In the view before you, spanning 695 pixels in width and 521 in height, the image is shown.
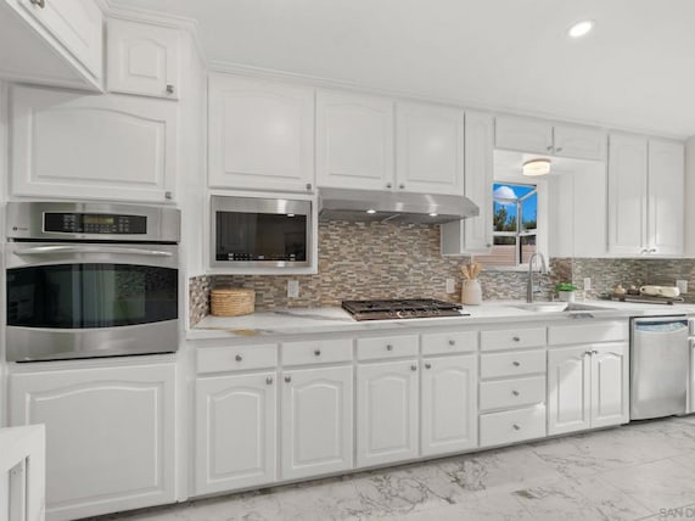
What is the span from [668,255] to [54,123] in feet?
14.5

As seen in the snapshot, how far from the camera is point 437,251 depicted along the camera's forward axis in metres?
2.86

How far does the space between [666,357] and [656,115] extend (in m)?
1.85

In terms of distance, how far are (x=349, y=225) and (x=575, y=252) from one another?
2036 mm

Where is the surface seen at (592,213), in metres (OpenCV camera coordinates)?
(2.09, -0.40, 2.97)

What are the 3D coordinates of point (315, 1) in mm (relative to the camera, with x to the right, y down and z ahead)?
(-138, -1156, 1601)

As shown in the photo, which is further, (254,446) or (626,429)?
(626,429)

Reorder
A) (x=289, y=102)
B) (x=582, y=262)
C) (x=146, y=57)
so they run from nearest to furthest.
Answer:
(x=146, y=57), (x=289, y=102), (x=582, y=262)

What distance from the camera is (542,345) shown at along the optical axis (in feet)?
7.69

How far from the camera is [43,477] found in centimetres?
106

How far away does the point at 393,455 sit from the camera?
81.7 inches

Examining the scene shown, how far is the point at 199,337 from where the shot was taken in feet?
5.89

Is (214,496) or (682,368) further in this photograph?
(682,368)

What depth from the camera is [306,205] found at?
221 cm

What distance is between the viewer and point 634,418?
2.58m

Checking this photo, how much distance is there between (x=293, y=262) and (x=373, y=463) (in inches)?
49.4

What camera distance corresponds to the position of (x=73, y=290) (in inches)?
64.2

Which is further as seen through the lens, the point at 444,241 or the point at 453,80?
the point at 444,241

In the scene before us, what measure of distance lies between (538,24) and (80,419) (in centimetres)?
282

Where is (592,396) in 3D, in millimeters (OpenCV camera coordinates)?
(1743, 964, 2470)

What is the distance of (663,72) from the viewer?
207cm

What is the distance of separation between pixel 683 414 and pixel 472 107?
9.69 ft

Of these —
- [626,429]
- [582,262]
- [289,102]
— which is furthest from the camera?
[582,262]
